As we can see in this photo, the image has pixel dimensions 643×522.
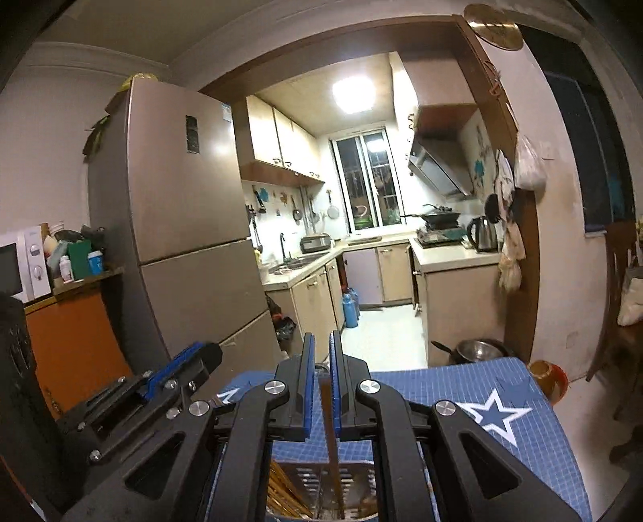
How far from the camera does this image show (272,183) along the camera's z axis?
253.6cm

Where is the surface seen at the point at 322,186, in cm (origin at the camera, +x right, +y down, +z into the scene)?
(3.2, -116.9, 318.3)

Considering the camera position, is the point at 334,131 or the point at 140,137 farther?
the point at 334,131

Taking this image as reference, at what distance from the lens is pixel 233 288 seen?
95.1 centimetres

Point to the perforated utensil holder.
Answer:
(322, 488)

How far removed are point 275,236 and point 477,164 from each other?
199.8 centimetres

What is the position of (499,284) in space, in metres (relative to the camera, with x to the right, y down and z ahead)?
(0.922, 0.051, 1.033)

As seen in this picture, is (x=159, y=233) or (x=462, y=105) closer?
(x=159, y=233)

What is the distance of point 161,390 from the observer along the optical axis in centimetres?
10.3

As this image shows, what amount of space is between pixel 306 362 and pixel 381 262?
8.932ft

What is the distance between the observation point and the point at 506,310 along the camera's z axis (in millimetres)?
1146

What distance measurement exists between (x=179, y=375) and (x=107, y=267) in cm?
85.9

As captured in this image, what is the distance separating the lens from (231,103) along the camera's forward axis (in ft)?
4.369

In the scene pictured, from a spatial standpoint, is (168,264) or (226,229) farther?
(226,229)

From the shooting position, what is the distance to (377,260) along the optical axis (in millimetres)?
2739

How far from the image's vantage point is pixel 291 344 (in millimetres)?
1610

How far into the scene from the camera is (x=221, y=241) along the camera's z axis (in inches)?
35.88

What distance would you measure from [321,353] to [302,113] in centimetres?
237.7
